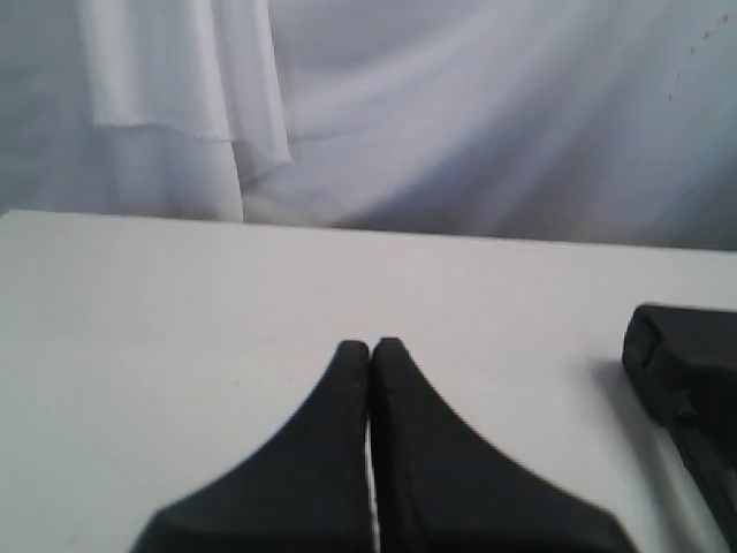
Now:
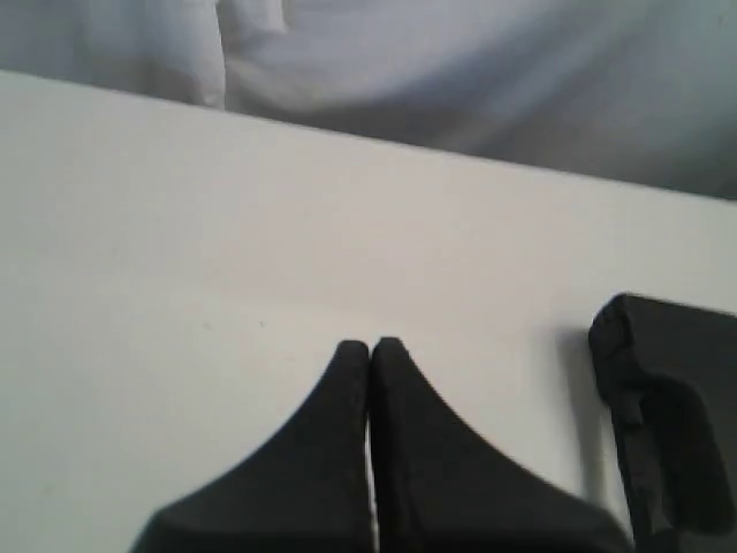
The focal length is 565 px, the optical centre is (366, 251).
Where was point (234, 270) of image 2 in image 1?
[254, 331]
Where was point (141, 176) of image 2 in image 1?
[164, 268]
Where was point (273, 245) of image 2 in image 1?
[292, 311]
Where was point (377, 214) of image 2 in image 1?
[391, 282]
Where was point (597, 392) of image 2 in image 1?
[644, 410]
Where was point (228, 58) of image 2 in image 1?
[245, 193]
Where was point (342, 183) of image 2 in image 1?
[355, 262]
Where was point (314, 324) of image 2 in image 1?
hidden
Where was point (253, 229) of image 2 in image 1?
[272, 300]
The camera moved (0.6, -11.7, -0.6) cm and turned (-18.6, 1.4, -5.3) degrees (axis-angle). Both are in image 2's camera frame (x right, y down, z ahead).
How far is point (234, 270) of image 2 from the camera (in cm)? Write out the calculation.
In image 1: (254, 331)
Lens distortion: small
Without the rotation = (254, 331) rotated by (18.6, -1.4, 5.3) degrees = (240, 134)
Parallax in y = 134 − 270 = -136 px
Pixels from centre = 134 − 251 = -117 px
Depth = (focal length × move down − pixels from centre × move ahead) ÷ parallax = (565 × (-11.7) − (-117) × (-0.6)) ÷ (-136) = (-6610.5 − 70.2) ÷ (-136) = -6680.7 ÷ (-136) = 49.1 cm
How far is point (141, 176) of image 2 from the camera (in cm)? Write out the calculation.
In image 1: (164, 268)
Lens distortion: small
Without the rotation = (164, 268) rotated by (18.6, -1.4, 5.3) degrees = (146, 58)
Parallax in y = 58 − 176 = -118 px
Pixels from centre = 58 − 251 = -193 px
Depth = (focal length × move down − pixels from centre × move ahead) ÷ parallax = (565 × (-11.7) − (-193) × (-0.6)) ÷ (-118) = (-6610.5 − 115.8) ÷ (-118) = -6726.3 ÷ (-118) = 57.0 cm
